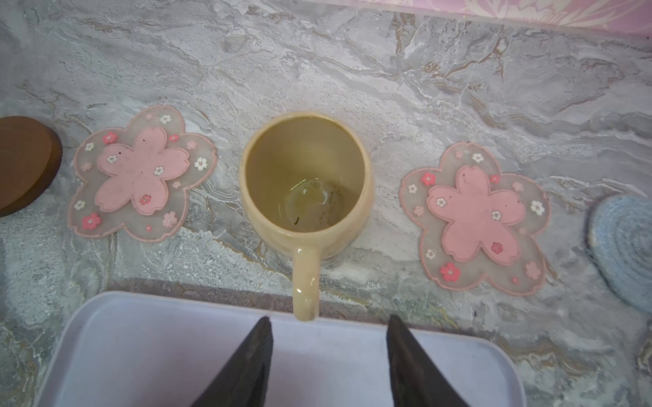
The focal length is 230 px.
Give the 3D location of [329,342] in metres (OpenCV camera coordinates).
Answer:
(0.003, 0.117, 0.200)

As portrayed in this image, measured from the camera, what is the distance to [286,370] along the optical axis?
19.4 centimetres

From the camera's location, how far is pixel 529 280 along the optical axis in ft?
0.72

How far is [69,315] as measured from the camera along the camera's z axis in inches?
8.22

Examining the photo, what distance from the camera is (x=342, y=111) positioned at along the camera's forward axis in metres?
0.28

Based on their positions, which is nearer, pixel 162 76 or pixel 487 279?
pixel 487 279

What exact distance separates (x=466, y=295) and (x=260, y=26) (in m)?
0.40

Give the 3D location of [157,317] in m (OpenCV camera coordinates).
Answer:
(-0.152, 0.099, 0.205)

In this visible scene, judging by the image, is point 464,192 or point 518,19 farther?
point 518,19

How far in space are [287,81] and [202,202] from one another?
0.17m

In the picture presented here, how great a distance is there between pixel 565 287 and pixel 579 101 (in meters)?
0.22

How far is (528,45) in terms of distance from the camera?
1.019 ft

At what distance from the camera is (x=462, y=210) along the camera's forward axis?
23.8cm

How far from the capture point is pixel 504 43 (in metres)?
0.31

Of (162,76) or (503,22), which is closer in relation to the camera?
(162,76)

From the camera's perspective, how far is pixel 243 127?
26.9 centimetres

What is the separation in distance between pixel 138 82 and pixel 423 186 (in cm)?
36.7
